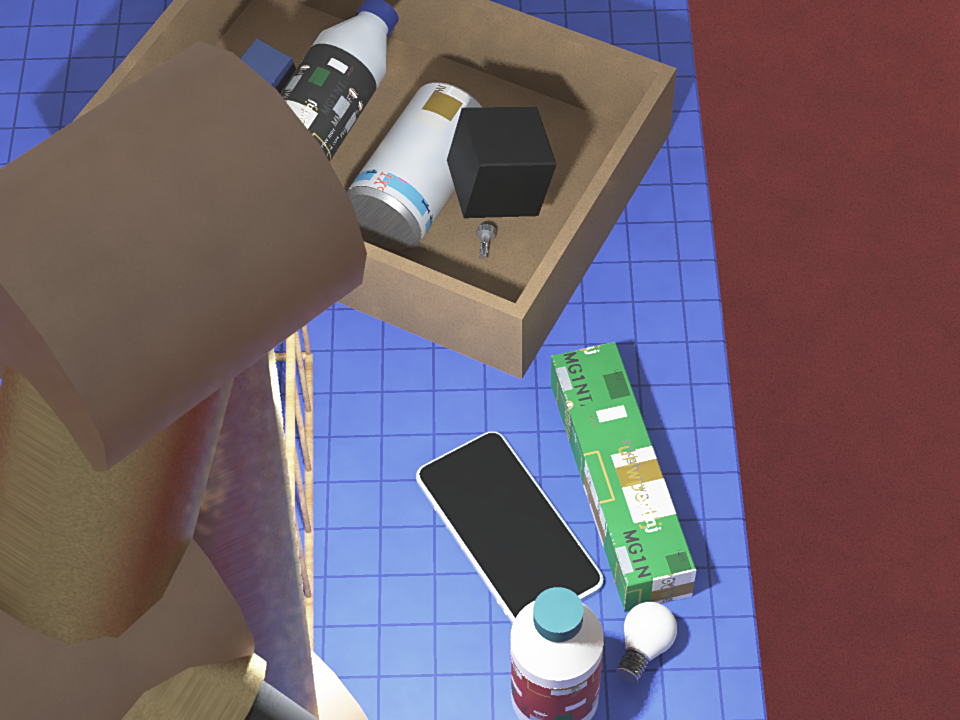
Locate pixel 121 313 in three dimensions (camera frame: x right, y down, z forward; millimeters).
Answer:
(-112, -15, 595)

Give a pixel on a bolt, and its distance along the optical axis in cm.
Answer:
[485, 237], 142.7 cm

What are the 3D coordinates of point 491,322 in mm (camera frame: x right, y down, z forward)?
(8, -26, 1331)

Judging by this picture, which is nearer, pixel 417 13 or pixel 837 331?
pixel 417 13

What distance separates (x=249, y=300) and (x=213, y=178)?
4.2 cm

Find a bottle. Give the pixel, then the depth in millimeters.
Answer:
[556, 658], 1141 millimeters

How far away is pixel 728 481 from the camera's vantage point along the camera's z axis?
4.333ft

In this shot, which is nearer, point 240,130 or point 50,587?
point 240,130

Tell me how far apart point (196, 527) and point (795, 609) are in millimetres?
1525

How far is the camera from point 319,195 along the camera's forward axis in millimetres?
626

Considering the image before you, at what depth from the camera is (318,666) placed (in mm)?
1062

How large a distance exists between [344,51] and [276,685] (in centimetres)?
61.9

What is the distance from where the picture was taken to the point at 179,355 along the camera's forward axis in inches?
24.07

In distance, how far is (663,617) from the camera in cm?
122.7

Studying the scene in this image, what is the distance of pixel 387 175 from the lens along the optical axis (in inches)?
54.73

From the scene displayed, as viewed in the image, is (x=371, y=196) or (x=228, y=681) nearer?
(x=228, y=681)

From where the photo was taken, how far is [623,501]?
1.27 metres

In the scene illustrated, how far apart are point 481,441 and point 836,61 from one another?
148.0cm

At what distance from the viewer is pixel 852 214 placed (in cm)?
249.4
